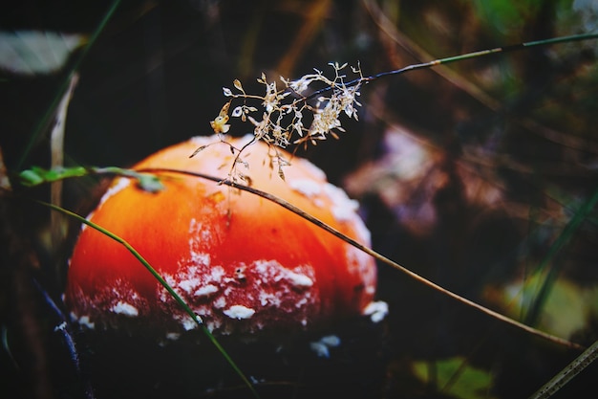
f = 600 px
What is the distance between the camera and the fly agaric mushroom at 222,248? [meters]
0.135 m.
